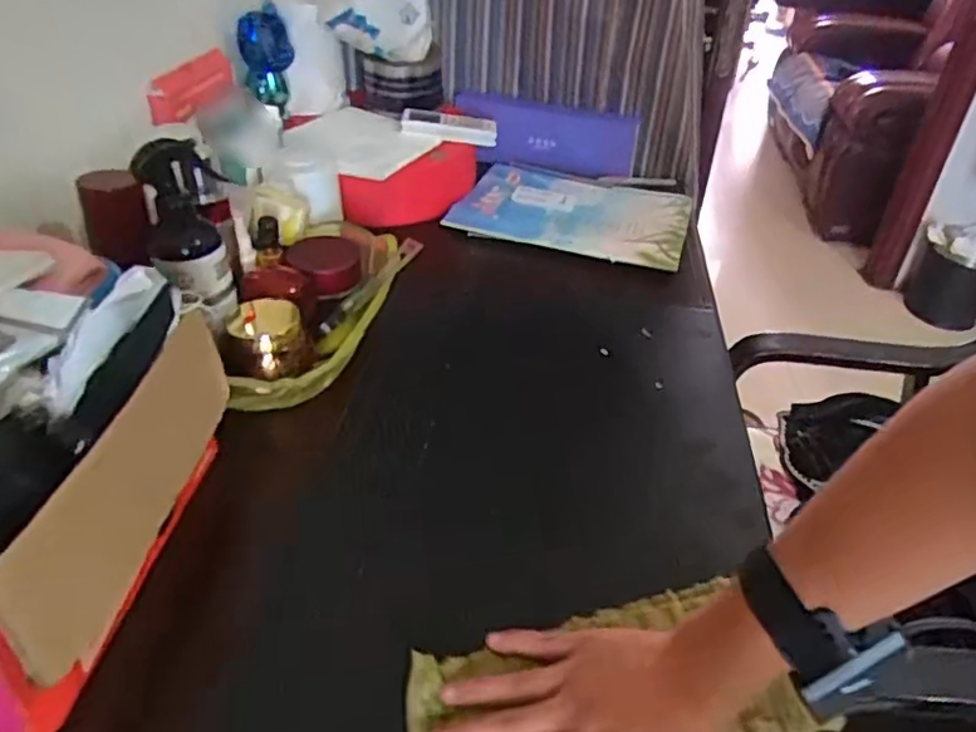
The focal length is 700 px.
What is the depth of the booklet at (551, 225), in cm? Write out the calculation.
Edges: (451, 206), (684, 247)
Physical size ≈ 31.9 cm
Size in the image = √((684 - 451)² + (247 - 206)²) = 237 px
Depth = focal length × physical size / size in the image = 700 × 31.9 / 237 = 94.2 cm
